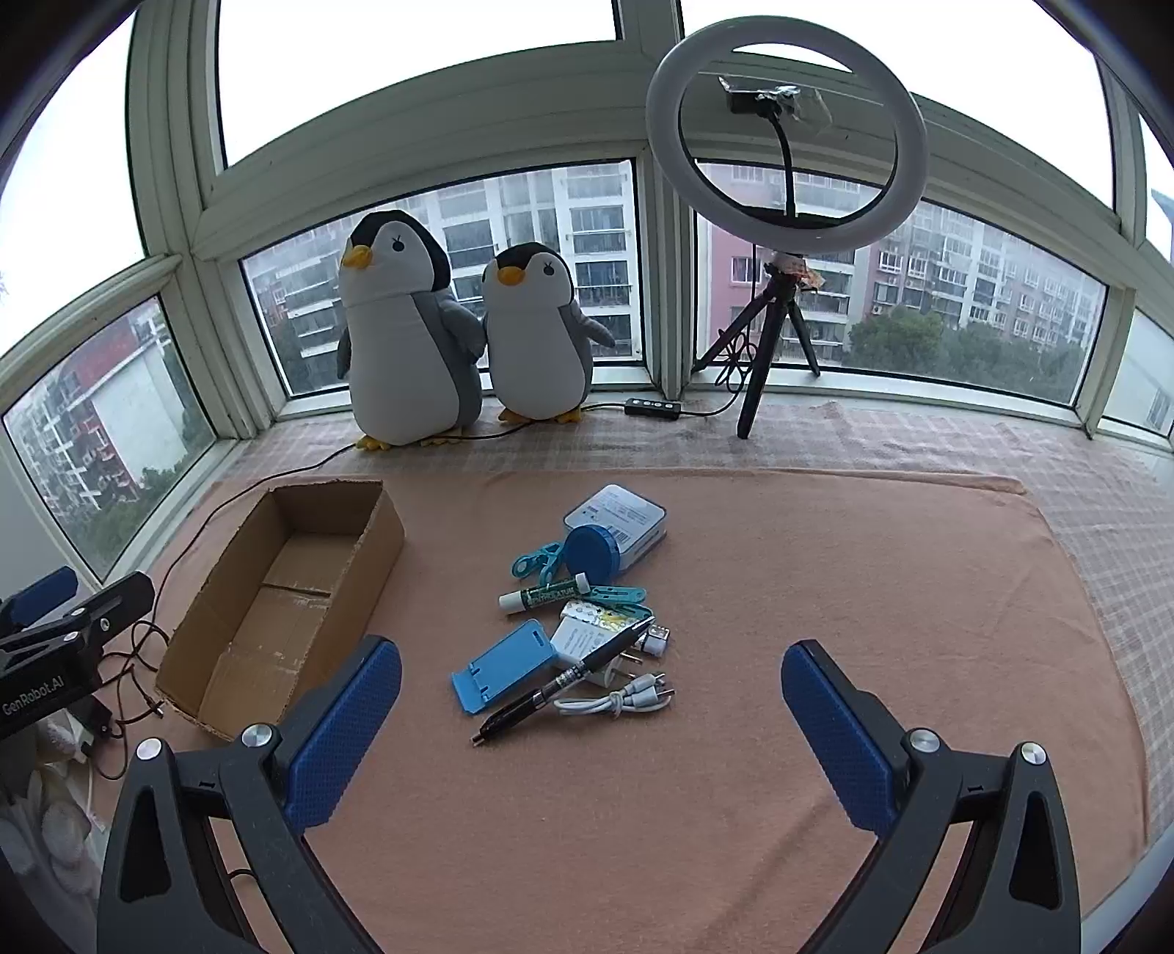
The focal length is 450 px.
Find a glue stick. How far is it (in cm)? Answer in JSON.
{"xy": [532, 597], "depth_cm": 33.9}
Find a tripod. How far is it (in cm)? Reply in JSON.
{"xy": [780, 303], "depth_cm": 43.8}
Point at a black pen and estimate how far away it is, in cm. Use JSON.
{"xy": [507, 717], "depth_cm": 26.8}
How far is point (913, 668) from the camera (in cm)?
26.6
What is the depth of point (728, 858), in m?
0.198
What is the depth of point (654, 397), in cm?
58.7
